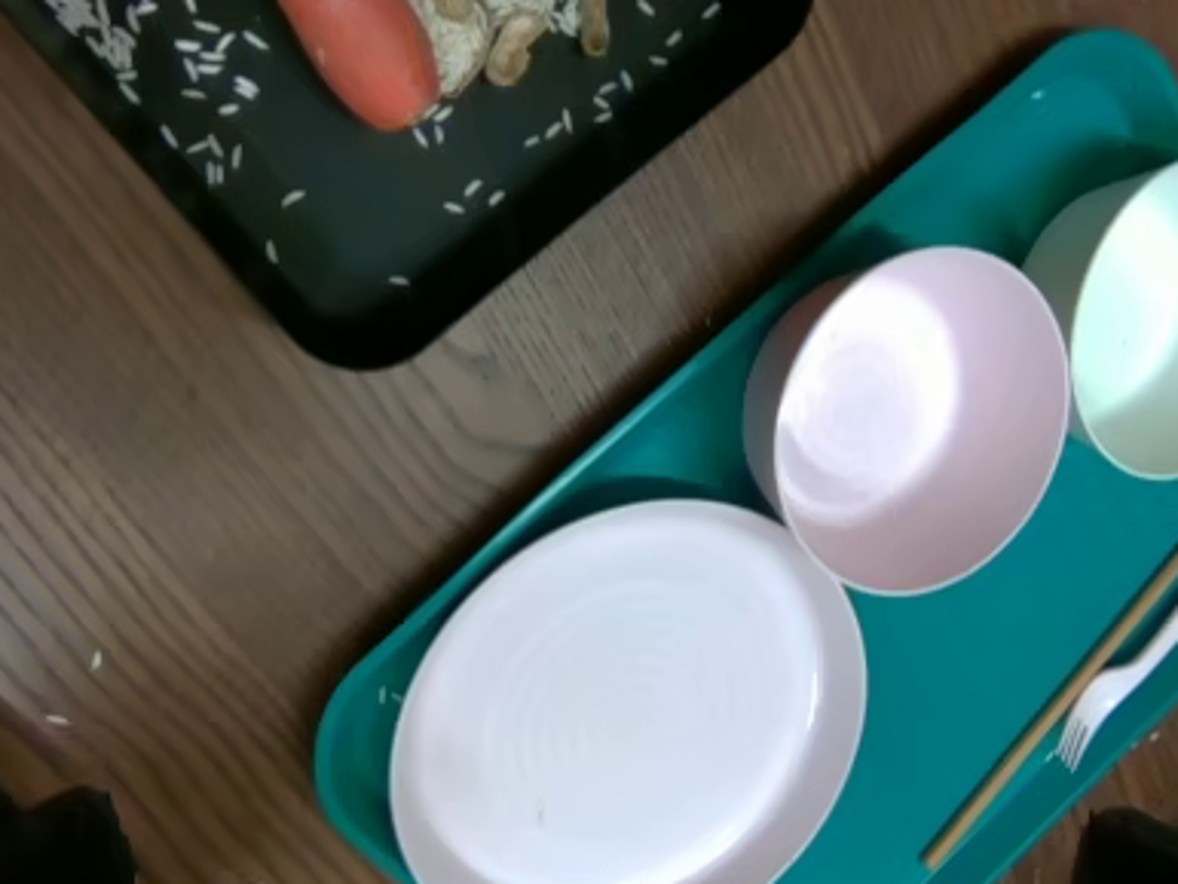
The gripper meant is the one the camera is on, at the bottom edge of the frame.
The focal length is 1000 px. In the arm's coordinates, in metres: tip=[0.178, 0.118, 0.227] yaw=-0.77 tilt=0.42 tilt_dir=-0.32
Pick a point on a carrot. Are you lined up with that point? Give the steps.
Carrot: pixel (359, 32)
Going straight down, the gripper lands at: (313, 400)
Error right in the picture ≈ 0.015 m
Error up in the picture ≈ 0.102 m
Picture right, in the arm's axes = (cos(yaw), sin(yaw)) = (cos(-0.77), sin(-0.77)) = (0.718, -0.696)
Picture up, in the arm's axes = (-sin(yaw), cos(yaw)) = (0.696, 0.718)
Move = error right × picture right + error up × picture up = 0.015 × (0.718, -0.696) + 0.102 × (0.696, 0.718) = (0.082, 0.063) m
Target = tip + move = (0.178, 0.118) + (0.082, 0.063) = (0.260, 0.181) m
Distance to move = √(0.082² + 0.063²) = 0.103 m
Lined up (within 0.02 m)? 0.103 ≥ 0.02, so no
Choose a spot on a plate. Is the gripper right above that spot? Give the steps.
Plate: pixel (637, 689)
Going straight down, the gripper lands at: (313, 400)
Error right in the picture ≈ 0.109 m
Error up in the picture ≈ -0.117 m
Picture right, in the arm's axes = (cos(yaw), sin(yaw)) = (cos(-0.77), sin(-0.77)) = (0.718, -0.696)
Picture up, in the arm's axes = (-sin(yaw), cos(yaw)) = (0.696, 0.718)
Move = error right × picture right + error up × picture up = 0.109 × (0.718, -0.696) + (-0.117) × (0.696, 0.718) = (-0.003, -0.160) m
Target = tip + move = (0.178, 0.118) + (-0.003, -0.160) = (0.175, -0.042) m
Distance to move = √((-0.003)² + (-0.160)²) = 0.160 m
Lined up (within 0.02 m)? 0.160 ≥ 0.02, so no
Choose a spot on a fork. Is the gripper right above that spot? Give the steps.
Fork: pixel (1121, 677)
Going straight down, the gripper lands at: (313, 400)
Error right in the picture ≈ 0.356 m
Error up in the picture ≈ -0.153 m
Picture right, in the arm's axes = (cos(yaw), sin(yaw)) = (cos(-0.77), sin(-0.77)) = (0.718, -0.696)
Picture up, in the arm's axes = (-sin(yaw), cos(yaw)) = (0.696, 0.718)
Move = error right × picture right + error up × picture up = 0.356 × (0.718, -0.696) + (-0.153) × (0.696, 0.718) = (0.149, -0.358) m
Target = tip + move = (0.178, 0.118) + (0.149, -0.358) = (0.327, -0.240) m
Distance to move = √(0.149² + (-0.358)²) = 0.388 m
Lined up (within 0.02 m)? 0.388 ≥ 0.02, so no
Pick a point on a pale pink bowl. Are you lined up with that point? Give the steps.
Pale pink bowl: pixel (910, 377)
Going straight down, the gripper lands at: (313, 400)
Error right in the picture ≈ 0.212 m
Error up in the picture ≈ -0.002 m
Picture right, in the arm's axes = (cos(yaw), sin(yaw)) = (cos(-0.77), sin(-0.77)) = (0.718, -0.696)
Picture up, in the arm's axes = (-sin(yaw), cos(yaw)) = (0.696, 0.718)
Move = error right × picture right + error up × picture up = 0.212 × (0.718, -0.696) + (-0.002) × (0.696, 0.718) = (0.151, -0.149) m
Target = tip + move = (0.178, 0.118) + (0.151, -0.149) = (0.329, -0.031) m
Distance to move = √(0.151² + (-0.149)²) = 0.212 m
Lined up (within 0.02 m)? 0.212 ≥ 0.02, so no
